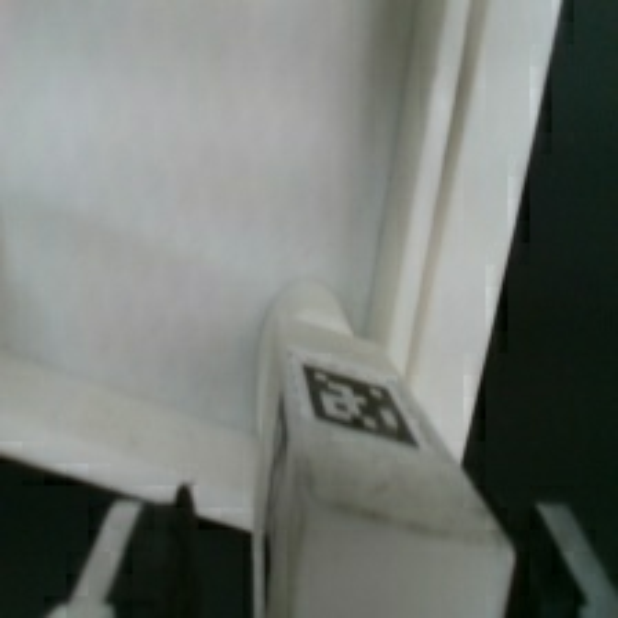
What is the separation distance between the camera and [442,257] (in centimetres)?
12.6

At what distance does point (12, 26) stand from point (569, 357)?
7.90 inches

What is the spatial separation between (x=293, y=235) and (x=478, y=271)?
59 mm

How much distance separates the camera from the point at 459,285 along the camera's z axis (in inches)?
5.02

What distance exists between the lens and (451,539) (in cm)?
6.8

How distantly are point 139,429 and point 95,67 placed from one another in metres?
0.06

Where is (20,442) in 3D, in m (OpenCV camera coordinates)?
(-0.082, 0.022, 0.122)

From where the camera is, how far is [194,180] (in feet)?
0.47

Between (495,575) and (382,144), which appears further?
(382,144)

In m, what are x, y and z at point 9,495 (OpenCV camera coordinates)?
(-0.104, 0.037, 0.150)

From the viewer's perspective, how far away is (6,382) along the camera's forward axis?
13.2 centimetres

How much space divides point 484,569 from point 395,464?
0.66 inches

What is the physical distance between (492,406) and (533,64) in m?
0.08

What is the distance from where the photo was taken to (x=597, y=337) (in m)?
0.17

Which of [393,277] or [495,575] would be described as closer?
[495,575]

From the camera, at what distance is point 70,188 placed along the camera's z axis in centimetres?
13.8

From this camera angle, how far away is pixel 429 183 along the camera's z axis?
0.406 ft

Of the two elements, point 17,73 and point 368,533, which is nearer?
point 368,533

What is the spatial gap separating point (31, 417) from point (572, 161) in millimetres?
182

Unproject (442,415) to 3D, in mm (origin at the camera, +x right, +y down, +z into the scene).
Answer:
(39, 19, 133)

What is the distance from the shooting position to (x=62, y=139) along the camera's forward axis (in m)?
0.14
